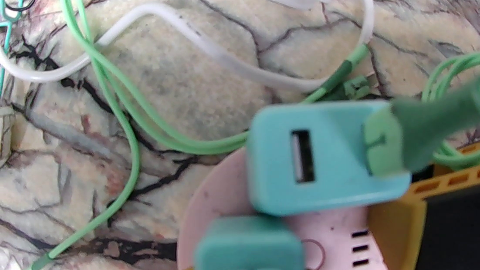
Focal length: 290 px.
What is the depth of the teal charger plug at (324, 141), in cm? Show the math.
Actual span ≈ 2.6 cm
Endpoints: (319, 103), (333, 208)
Span in pixels = √((333 − 319)² + (208 − 103)²) = 106 px
Depth = focal length × actual span / span in pixels = 290 × 2.6 / 106 = 7.1 cm
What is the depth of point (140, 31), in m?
0.146
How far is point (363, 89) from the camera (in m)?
0.139
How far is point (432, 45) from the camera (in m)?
0.157
